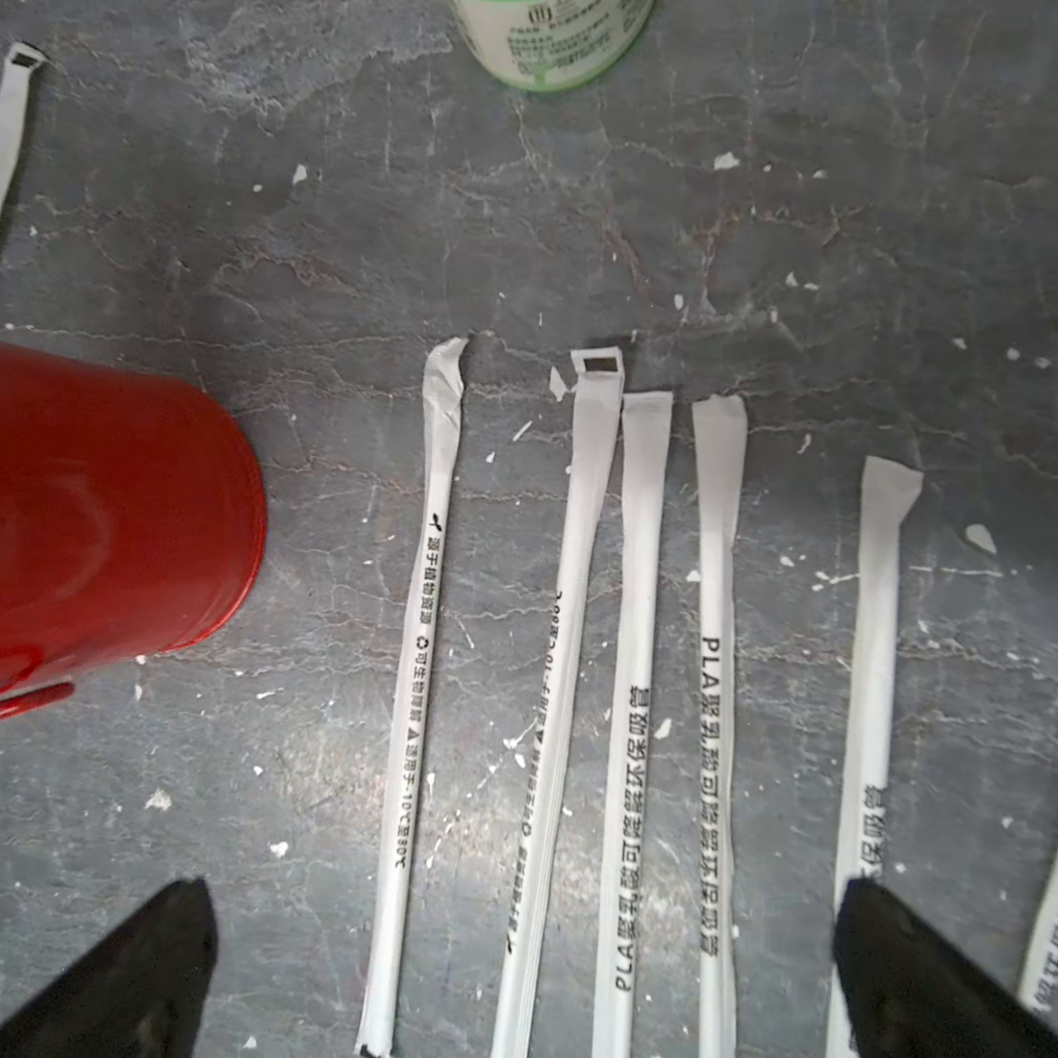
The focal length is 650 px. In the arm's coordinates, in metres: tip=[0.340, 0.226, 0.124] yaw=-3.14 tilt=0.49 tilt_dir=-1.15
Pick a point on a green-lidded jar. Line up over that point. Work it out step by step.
Green-lidded jar: pixel (551, 22)
Going straight down, the gripper lands at: (612, 709)
Gap right in the image ≈ -0.013 m
Gap up in the image ≈ 0.174 m
Image right, in the arm's axes = (cos(yaw), sin(yaw)) = (cos(-3.14), sin(-3.14)) = (-1.000, -0.002)
Image up, in the arm's axes = (-sin(yaw), cos(yaw)) = (0.002, -1.000)
Move = gap right × image right + gap up × image up = -0.013 × (-1.000, -0.002) + 0.174 × (0.002, -1.000) = (0.013, -0.174) m
Goal = tip + move = (0.340, 0.226) + (0.013, -0.174) = (0.353, 0.052) m
Length of the move = √(0.013² + (-0.174)²) = 0.174 m
Lined up before the move (within 0.02 m)? 0.174 ≥ 0.02, so no
